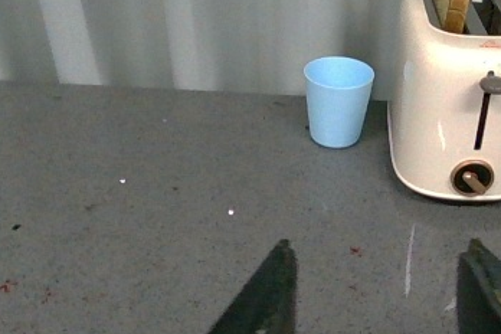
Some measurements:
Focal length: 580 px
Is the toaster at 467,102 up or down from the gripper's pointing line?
down

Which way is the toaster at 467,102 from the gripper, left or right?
right

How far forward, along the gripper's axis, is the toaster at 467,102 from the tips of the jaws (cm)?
37.4

